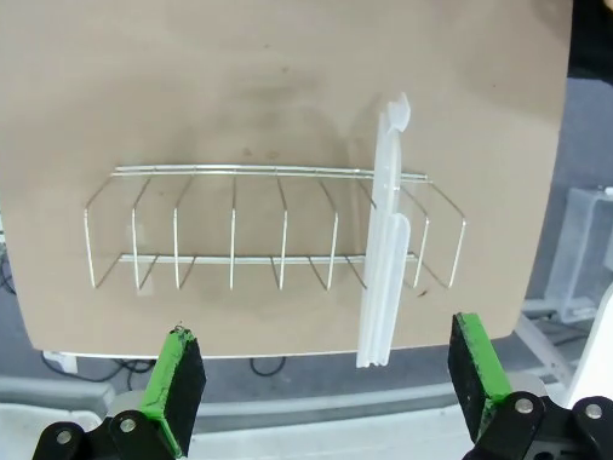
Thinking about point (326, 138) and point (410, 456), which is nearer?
point (326, 138)

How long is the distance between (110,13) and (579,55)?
0.495 meters

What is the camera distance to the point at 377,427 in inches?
65.54

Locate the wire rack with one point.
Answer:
[233,229]

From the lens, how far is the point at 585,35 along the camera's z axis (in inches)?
15.24

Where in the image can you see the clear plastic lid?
[383,265]

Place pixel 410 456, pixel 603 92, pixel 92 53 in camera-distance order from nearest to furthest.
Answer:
pixel 92 53, pixel 603 92, pixel 410 456

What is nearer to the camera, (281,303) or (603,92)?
(281,303)

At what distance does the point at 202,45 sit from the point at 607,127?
5.271ft

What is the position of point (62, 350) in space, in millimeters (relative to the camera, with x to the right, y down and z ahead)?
(-286, 137, 445)

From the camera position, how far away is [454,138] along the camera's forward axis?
0.409 meters

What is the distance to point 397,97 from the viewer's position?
392mm

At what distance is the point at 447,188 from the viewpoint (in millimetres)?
424

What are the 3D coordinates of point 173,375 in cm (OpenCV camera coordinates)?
(-3.6, 3.9, 11.1)

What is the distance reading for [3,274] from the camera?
1383 mm

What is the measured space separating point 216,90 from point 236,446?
5.083ft

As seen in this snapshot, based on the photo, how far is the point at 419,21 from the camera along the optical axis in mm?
371

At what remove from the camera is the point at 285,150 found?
40.1 centimetres

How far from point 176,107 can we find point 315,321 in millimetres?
257
